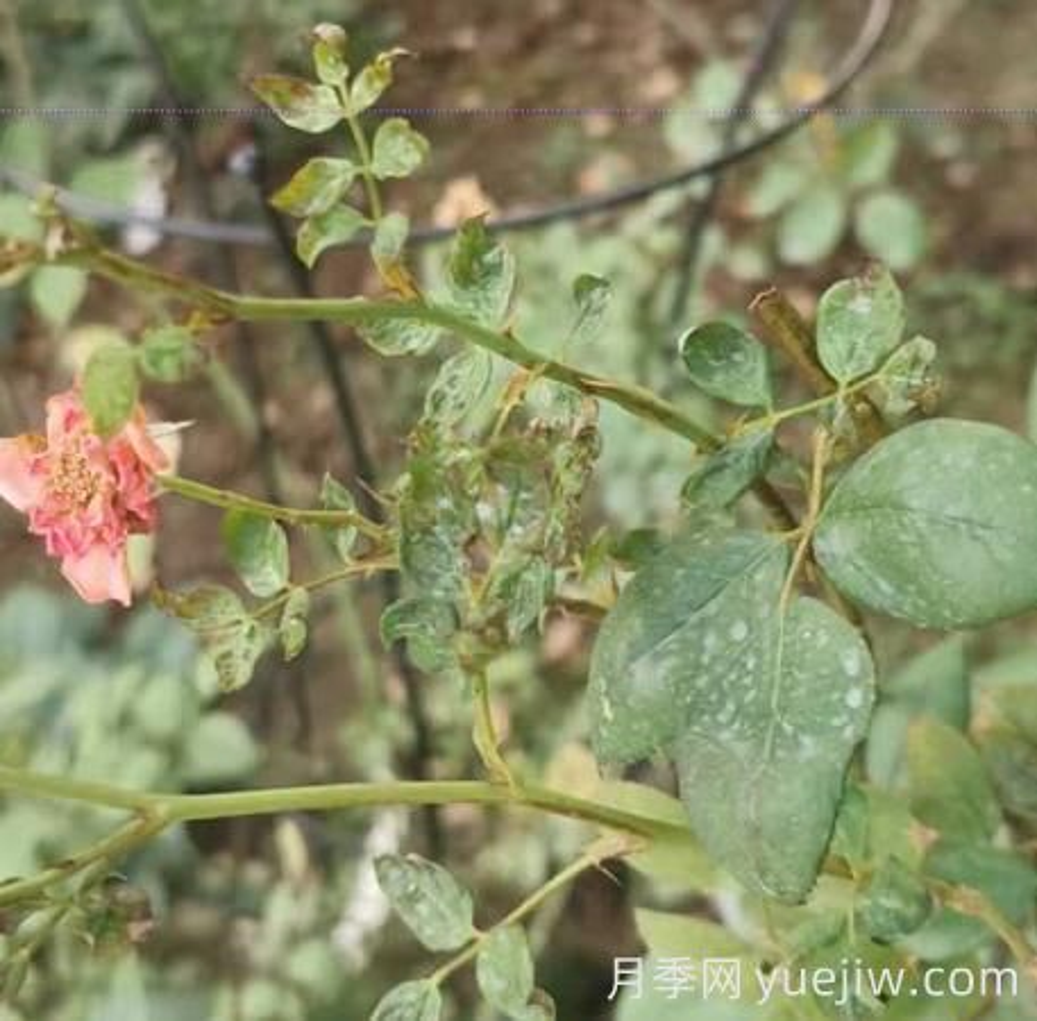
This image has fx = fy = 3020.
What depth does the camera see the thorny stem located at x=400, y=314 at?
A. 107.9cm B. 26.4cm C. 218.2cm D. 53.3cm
D. 53.3cm
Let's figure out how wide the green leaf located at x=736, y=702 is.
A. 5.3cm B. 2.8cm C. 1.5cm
A. 5.3cm
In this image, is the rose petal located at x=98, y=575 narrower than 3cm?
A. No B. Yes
B. Yes
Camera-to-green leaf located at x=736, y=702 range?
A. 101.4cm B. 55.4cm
B. 55.4cm
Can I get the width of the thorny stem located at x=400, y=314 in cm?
0.4cm
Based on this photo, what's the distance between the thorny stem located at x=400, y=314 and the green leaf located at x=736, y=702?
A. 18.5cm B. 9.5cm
B. 9.5cm
